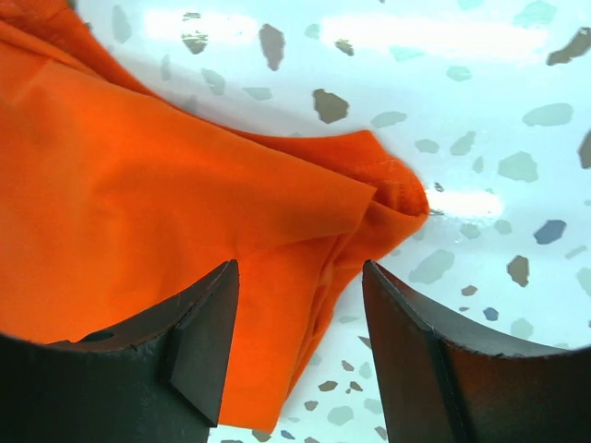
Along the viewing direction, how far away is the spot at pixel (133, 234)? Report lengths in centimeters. 18.0 centimeters or so.
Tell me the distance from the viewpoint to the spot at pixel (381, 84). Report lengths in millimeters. It's about 176 millimeters away.
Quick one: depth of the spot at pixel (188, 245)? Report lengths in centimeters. 19.0 centimeters, roughly.
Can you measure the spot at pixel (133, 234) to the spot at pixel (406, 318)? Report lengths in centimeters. Around 14.4 centimeters, point to point.
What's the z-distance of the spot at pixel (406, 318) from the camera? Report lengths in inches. 3.5 inches from the camera.
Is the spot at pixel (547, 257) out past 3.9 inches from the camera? Yes.
